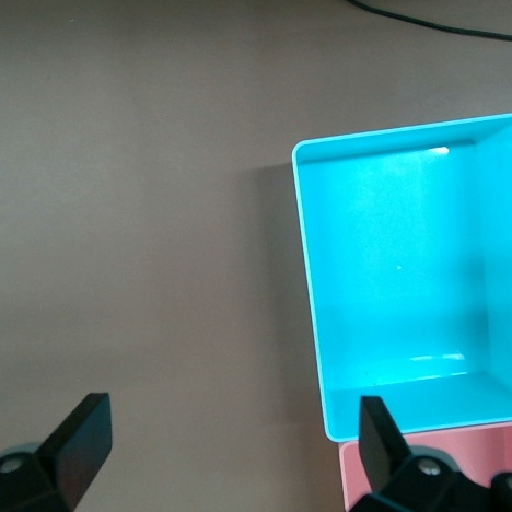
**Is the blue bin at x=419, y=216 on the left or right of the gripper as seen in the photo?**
right

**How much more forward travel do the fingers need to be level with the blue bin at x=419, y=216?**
368 mm

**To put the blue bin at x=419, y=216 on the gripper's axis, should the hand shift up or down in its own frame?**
up

